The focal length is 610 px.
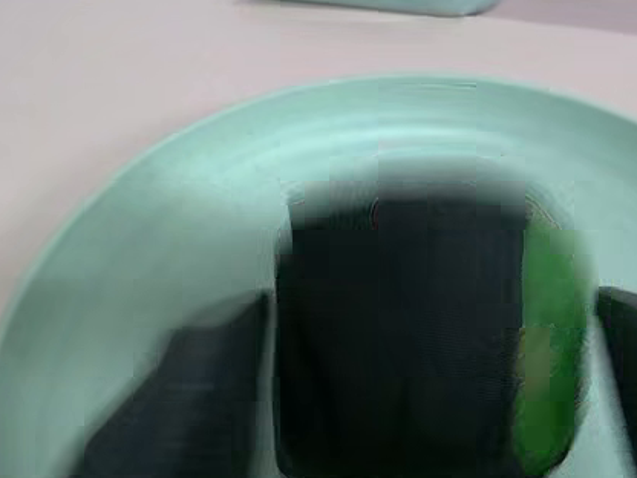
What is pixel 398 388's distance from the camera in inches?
3.52

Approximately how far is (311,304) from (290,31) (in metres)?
0.196

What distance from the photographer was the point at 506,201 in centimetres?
9.3

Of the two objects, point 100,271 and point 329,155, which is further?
point 329,155

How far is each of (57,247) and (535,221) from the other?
111 mm

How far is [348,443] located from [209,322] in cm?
2.9

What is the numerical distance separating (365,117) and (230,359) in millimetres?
123

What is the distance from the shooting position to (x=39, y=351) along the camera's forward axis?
0.134 m

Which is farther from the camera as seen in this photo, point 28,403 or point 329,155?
point 329,155

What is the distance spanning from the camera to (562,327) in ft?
0.293

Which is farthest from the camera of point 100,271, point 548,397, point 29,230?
point 29,230

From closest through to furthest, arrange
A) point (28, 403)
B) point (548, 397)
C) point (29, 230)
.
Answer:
point (548, 397)
point (28, 403)
point (29, 230)

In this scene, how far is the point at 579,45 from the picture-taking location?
0.260m

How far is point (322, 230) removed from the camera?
0.322ft

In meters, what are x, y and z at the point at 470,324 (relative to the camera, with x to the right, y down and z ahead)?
(0.023, 0.013, 0.088)

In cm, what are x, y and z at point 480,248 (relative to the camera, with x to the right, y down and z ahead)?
(2.5, 0.2, 9.1)

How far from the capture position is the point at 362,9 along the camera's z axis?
11.04 inches

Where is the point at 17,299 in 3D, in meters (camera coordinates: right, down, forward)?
(-0.064, 0.013, 0.136)

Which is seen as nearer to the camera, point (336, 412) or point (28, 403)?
point (336, 412)

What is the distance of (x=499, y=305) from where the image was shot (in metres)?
0.088

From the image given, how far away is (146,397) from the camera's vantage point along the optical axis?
7.8 cm

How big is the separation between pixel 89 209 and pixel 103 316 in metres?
0.029

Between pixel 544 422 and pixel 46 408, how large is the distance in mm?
98
